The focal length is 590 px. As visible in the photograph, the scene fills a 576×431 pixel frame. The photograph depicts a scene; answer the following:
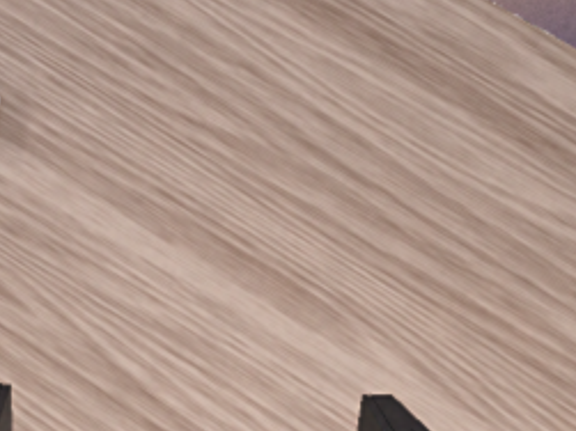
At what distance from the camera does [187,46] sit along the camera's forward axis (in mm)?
308

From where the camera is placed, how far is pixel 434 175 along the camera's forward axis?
0.336 meters

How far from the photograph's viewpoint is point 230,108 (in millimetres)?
313

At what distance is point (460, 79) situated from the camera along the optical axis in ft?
1.112

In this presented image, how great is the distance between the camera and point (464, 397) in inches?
13.30

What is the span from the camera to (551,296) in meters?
0.348

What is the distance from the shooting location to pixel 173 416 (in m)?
0.306

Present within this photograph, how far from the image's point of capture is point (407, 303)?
0.332 metres
